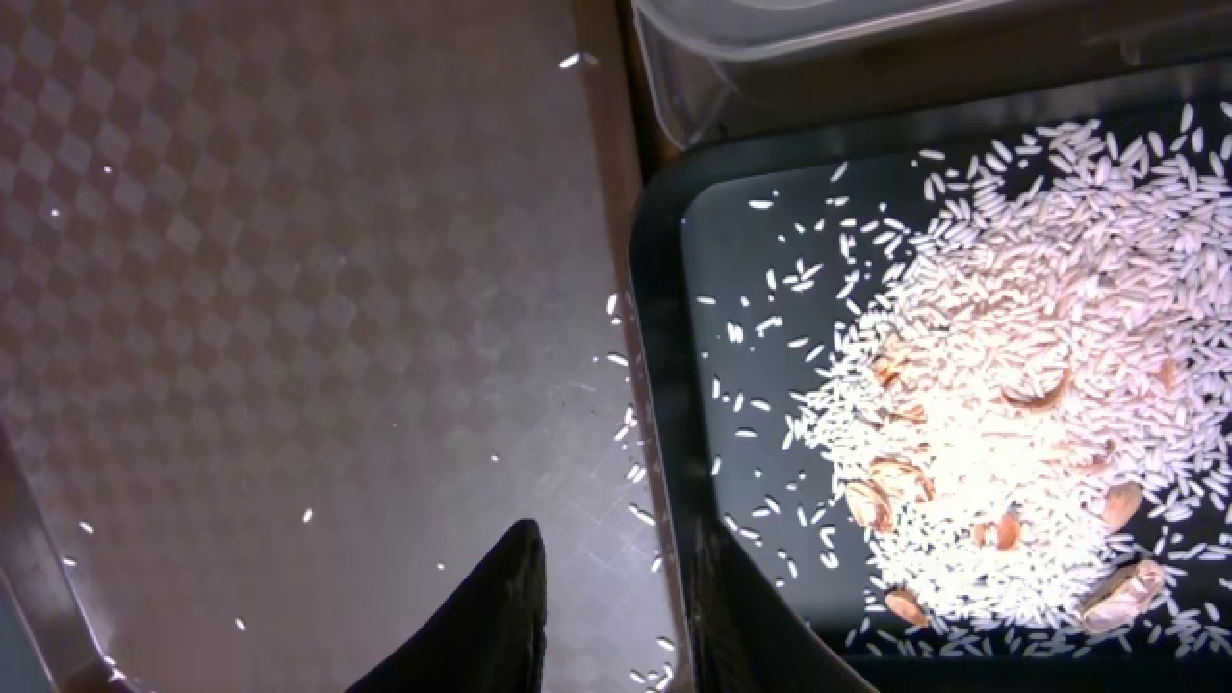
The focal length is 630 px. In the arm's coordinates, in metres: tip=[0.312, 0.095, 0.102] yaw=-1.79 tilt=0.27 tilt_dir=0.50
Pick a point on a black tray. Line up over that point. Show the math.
Black tray: pixel (703, 247)
Spot straight below the gripper: (672, 378)
Error right in the image: about 0.008 m
Error up in the image: about 0.041 m
Image right, in the arm's axes = (cos(yaw), sin(yaw)) = (cos(-1.79), sin(-1.79)) = (-0.217, -0.976)
Image up, in the arm's axes = (-sin(yaw), cos(yaw)) = (0.976, -0.217)
Move = error right * image right + error up * image up = 0.008 * (-0.217, -0.976) + 0.041 * (0.976, -0.217) = (0.038, -0.017) m
Target = tip + move = (0.312, 0.095) + (0.038, -0.017) = (0.350, 0.078) m
Distance to move = sqrt(0.038^2 + (-0.017)^2) = 0.042 m
Lined up before the move (within 0.02 m)? 0.042 >= 0.02, so no
